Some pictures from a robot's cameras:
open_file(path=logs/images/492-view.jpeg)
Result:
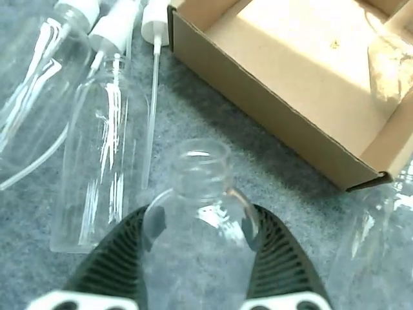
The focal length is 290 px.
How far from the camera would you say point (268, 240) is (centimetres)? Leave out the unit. 10.2
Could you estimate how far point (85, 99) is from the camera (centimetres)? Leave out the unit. 18.5
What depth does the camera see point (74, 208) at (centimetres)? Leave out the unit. 16.6
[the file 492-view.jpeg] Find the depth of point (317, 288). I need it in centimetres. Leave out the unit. 7.9
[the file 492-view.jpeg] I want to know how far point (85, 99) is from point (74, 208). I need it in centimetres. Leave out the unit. 6.8
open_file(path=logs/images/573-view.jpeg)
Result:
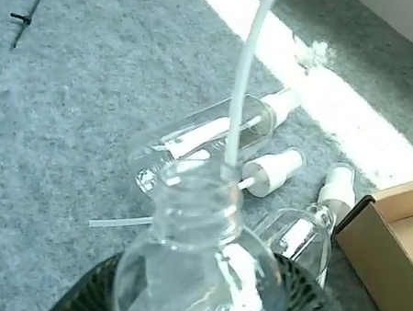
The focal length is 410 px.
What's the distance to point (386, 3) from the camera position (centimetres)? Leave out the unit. 48.1
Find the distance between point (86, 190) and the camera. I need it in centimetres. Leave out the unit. 22.9
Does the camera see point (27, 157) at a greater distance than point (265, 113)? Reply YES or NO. NO.
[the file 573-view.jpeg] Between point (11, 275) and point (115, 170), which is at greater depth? point (115, 170)
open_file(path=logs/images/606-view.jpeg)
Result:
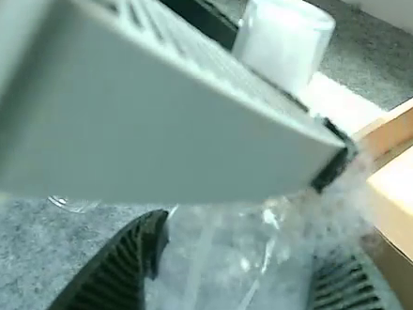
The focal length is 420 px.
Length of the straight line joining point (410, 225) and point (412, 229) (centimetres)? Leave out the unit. 0.4
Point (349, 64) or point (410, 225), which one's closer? point (410, 225)
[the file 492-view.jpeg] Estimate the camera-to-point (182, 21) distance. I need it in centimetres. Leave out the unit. 16.4
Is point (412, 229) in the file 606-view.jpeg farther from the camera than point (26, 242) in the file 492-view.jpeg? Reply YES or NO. YES.
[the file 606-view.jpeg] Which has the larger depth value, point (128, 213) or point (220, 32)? point (128, 213)
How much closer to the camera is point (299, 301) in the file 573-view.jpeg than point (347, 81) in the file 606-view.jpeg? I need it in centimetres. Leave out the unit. 25.7
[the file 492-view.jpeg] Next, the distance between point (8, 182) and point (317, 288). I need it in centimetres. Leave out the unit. 17.2
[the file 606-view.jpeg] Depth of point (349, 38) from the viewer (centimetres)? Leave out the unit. 40.9
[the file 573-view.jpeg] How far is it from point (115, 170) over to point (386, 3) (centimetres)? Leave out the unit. 39.6
